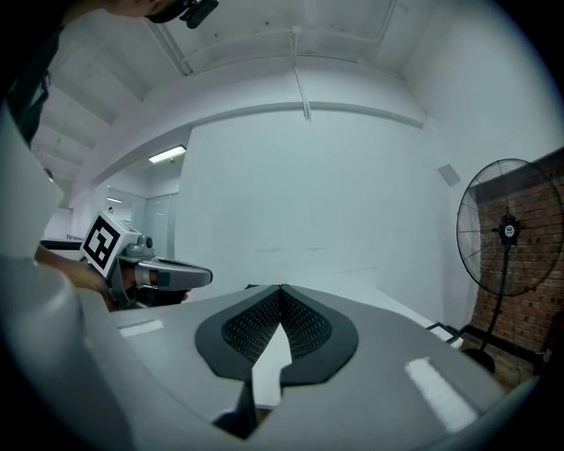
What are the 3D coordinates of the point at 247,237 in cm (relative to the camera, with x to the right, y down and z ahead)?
(-21.6, 9.3, 78.8)

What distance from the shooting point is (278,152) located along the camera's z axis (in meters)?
0.840

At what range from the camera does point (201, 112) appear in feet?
2.967

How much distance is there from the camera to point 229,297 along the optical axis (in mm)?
76

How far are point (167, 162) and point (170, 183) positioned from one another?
2.281 ft

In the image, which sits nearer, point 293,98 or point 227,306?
point 227,306

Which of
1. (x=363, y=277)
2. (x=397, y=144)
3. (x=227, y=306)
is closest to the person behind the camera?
(x=227, y=306)

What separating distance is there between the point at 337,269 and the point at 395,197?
63.4cm

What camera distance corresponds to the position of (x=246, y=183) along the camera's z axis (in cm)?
82.8

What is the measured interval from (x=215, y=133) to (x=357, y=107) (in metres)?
1.196

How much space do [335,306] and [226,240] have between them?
82.6 cm

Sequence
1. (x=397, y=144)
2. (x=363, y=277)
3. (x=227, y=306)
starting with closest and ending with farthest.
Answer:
(x=227, y=306)
(x=363, y=277)
(x=397, y=144)

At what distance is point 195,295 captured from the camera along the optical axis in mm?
762

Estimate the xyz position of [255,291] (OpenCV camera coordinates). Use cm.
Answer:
(-2.0, 5.0, 8.9)

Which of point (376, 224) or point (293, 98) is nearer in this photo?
point (376, 224)

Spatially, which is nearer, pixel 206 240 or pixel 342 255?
pixel 342 255

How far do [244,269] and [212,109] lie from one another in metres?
1.351

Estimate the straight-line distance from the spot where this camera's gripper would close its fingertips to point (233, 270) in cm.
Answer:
76.9

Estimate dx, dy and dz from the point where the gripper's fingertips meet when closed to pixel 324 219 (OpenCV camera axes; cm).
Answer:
(25.5, -6.7, 66.2)

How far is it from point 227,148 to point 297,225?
0.757 m

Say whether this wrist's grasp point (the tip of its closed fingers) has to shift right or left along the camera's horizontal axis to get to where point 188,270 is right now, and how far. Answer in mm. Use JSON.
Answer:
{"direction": "left", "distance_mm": 125}

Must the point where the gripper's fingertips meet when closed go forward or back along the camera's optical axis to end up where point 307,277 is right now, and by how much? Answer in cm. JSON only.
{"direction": "forward", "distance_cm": 62.9}

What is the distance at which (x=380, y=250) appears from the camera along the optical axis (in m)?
0.722

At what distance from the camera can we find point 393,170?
77.5 centimetres

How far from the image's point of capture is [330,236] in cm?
75.5

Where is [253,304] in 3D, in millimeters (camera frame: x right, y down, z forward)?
(-17, 48, 70)

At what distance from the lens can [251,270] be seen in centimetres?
76.2
